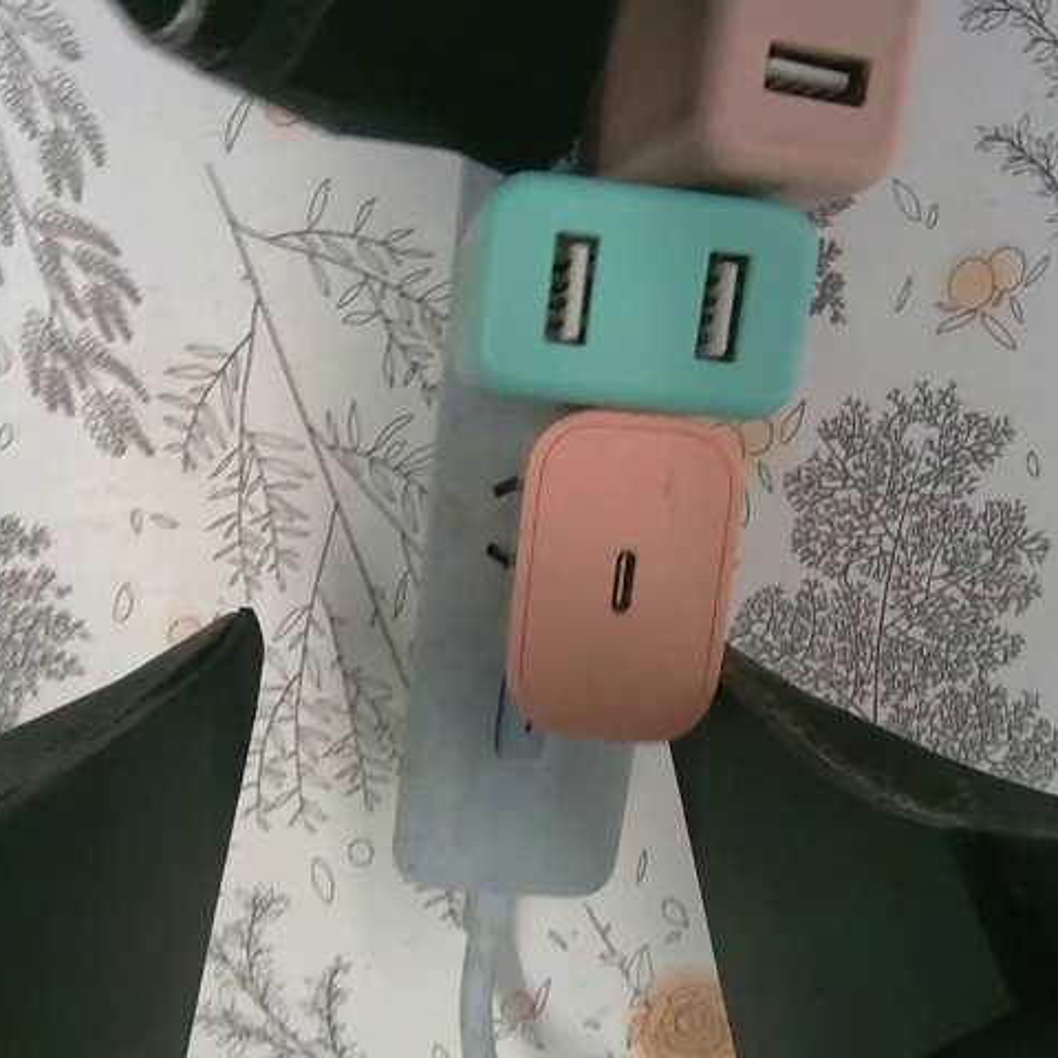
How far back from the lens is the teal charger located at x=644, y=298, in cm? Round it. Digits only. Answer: 10
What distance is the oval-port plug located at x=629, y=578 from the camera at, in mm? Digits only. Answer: 112
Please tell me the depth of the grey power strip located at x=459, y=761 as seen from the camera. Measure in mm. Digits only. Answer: 159
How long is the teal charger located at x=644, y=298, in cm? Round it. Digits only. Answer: 4
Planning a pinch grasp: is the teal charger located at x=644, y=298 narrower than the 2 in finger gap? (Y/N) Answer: Y.
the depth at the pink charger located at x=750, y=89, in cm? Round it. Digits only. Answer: 9
